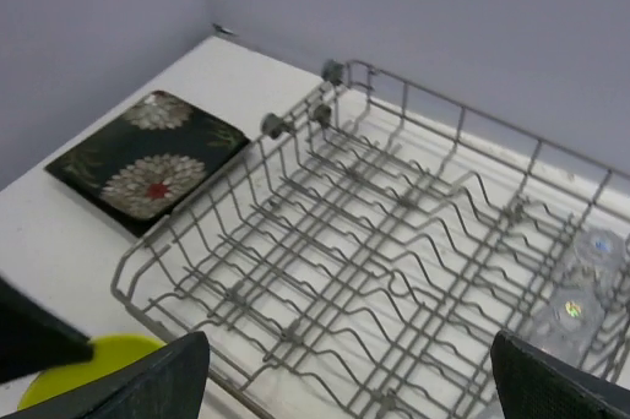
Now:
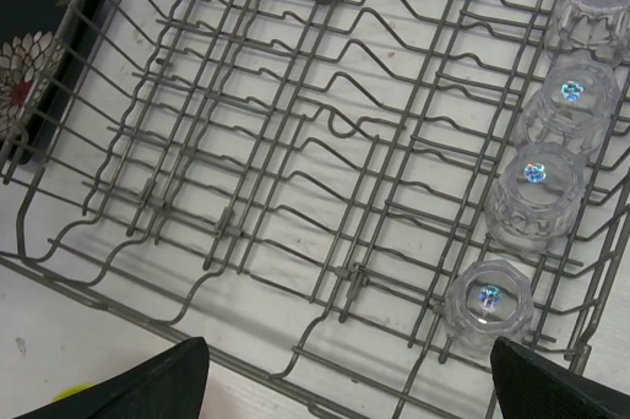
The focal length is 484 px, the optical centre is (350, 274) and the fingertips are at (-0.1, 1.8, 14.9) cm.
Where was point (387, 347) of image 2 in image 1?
out of view
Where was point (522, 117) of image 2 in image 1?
[531, 319]
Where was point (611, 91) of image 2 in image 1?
[596, 316]
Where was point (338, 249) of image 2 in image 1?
[376, 376]
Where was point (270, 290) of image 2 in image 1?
[312, 393]
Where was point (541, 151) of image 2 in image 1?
[547, 340]
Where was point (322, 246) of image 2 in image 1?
[364, 371]
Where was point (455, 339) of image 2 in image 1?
out of view
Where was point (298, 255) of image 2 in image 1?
[343, 372]
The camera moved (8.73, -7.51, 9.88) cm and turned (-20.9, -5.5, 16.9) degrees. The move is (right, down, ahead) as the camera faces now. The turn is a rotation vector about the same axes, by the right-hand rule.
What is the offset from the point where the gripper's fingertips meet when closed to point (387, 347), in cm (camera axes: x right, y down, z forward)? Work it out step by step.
Match in image 1: out of view, so can't triangulate
Estimated depth ≈ 37.7 cm
Right of the camera = (x - centre x) · depth / focal length = (387 - 350) · 37.7 / 484 = 2.9 cm
Down from the camera = (y - centre y) · depth / focal length = (347 - 274) · 37.7 / 484 = 5.7 cm
Offset = (right, down, depth) - fingertips = (2.9, 5.7, 37.7) - (-0.1, 1.8, 14.9) = (3.0, 3.9, 22.8) cm
Between the fingers? no
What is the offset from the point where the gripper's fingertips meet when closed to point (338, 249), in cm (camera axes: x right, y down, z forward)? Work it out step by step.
Match in image 1: (376, 376)
Lens distortion: small
Without the rotation = (376, 376) rotated by (20.9, 5.5, -16.9) degrees = (425, 181)
Disparity in x = 425 - 338 = 87 px
Pixels from centre = 425 - 350 = 75 px
Depth = (focal length · move right - pixels from centre · move ahead) / disparity = (484 · 8.73 - 75 · 9.88) / 87 = (4225.32 - 741) / 87 = 3484.32 / 87 = 40.0 cm
Right of the camera = (x - centre x) · depth / focal length = (338 - 350) · 40.0 / 484 = -1.0 cm
Down from the camera = (y - centre y) · depth / focal length = (249 - 274) · 40.0 / 484 = -2.1 cm
Offset = (right, down, depth) - fingertips = (-1.0, -2.1, 40.0) - (-0.1, 1.8, 14.9) = (-0.9, -3.9, 25.1) cm
Between the fingers? no
